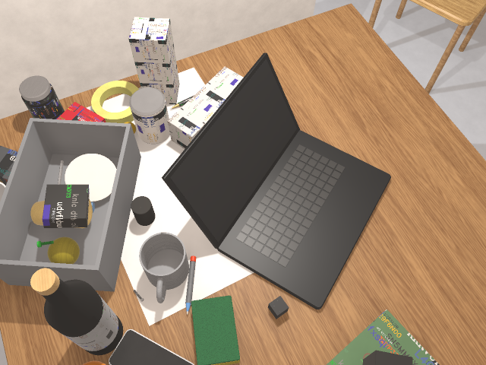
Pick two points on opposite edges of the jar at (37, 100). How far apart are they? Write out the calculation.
Real size ≈ 6.3 cm
Edge pixels: (26, 106), (54, 92)
Apparent size = √((54 - 26)² + (106 - 92)²) = 31 px
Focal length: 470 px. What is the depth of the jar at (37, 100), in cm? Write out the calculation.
Depth = focal length × real size / apparent size = 470 × 6.3 / 31 = 95.5 cm
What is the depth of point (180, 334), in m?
0.851
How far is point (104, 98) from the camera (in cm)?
110.5
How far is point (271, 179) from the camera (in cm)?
99.9
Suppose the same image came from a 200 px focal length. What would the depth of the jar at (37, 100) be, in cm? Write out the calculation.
Depth = focal length × real size / apparent size = 200 × 6.3 / 31 = 40.6 cm
